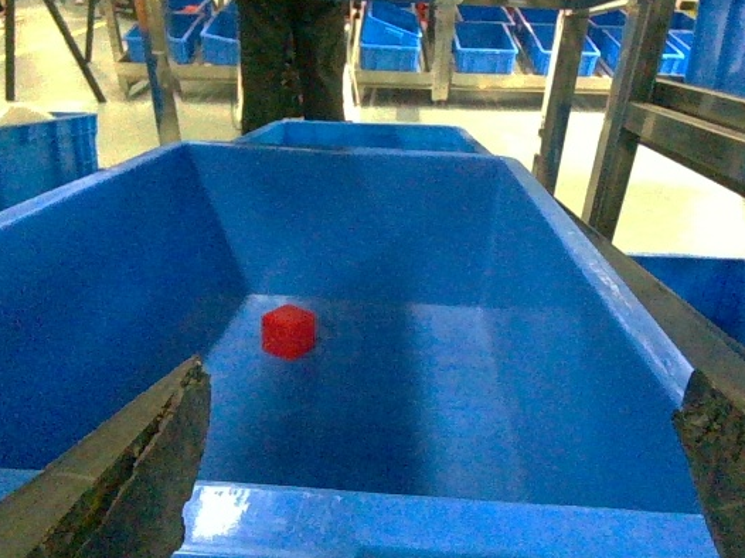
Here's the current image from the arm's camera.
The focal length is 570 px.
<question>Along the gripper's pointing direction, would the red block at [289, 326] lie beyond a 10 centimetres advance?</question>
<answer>Yep</answer>
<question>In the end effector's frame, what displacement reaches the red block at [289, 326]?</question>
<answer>11.0 centimetres to the left; 23.9 centimetres down; 32.4 centimetres forward</answer>
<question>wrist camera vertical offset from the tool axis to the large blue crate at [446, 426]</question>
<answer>26.6 centimetres down</answer>
